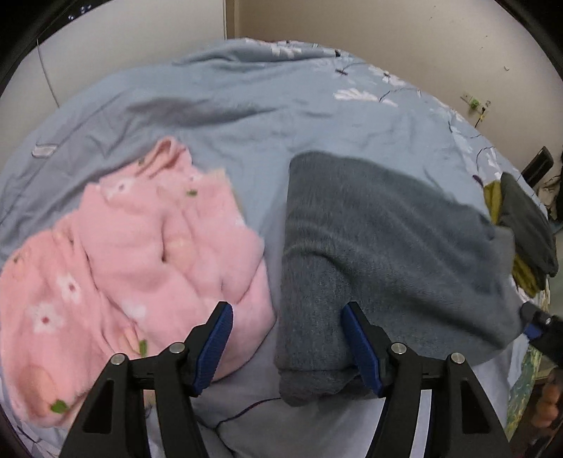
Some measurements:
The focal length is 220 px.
What's the depth of the fluffy pink flowered garment at pixel [140, 267] in this frame? In cm, please. A rough figure will do. Answer in JSON.
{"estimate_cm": 14}

Compute the depth of the spot at [409, 250] in camera coordinates. In cm, please. A rough figure will do. Answer in JSON.
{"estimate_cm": 14}

Depth-wise, the pale blue flower-printed quilt at pixel [246, 105] or the folded grey knitted sweater at pixel [380, 246]: which comes first? Answer in JSON.
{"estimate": "folded grey knitted sweater"}

Can you tell me whether the spot at [343, 153] or the spot at [98, 261] is closer to the camera? Answer in JSON.
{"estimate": "spot at [98, 261]"}

